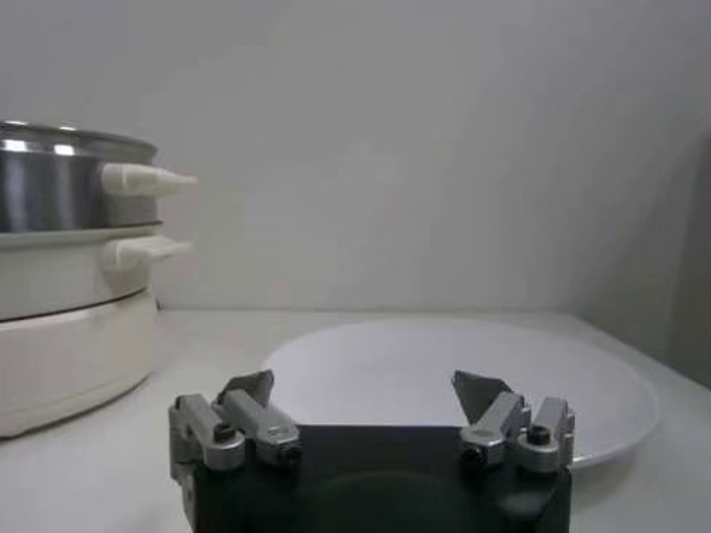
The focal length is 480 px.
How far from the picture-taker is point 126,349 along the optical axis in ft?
1.32

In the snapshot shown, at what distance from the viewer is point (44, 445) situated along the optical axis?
0.33 metres

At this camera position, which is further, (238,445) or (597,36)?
(597,36)

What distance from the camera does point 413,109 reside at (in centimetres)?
70.5

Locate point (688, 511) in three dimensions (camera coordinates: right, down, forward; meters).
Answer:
(0.188, 0.138, 0.270)

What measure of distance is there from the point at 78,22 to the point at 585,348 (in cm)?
78.9

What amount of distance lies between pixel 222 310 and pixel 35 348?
41.2 cm

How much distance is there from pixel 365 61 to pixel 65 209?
0.49 meters

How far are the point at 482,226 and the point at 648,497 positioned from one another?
49.9 cm

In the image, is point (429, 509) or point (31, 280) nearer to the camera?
point (429, 509)

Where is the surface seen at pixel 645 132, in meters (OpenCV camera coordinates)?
(0.437, -0.202, 0.724)

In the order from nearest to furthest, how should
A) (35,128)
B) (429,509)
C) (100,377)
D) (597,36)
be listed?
(429,509), (35,128), (100,377), (597,36)

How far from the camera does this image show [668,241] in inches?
29.71

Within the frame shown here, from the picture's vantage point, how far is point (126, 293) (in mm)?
406

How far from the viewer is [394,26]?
2.247ft

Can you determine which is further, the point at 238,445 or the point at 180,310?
the point at 180,310

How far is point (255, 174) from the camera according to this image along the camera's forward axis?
71.4cm

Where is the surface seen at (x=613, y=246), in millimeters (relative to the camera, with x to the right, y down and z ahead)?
(404, -31, 753)

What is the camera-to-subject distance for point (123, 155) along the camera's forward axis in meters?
0.39

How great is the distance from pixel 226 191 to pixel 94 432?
436 mm

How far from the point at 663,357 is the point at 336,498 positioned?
0.84 meters

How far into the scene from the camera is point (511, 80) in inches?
27.69

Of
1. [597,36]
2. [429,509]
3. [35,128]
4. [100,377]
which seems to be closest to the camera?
[429,509]
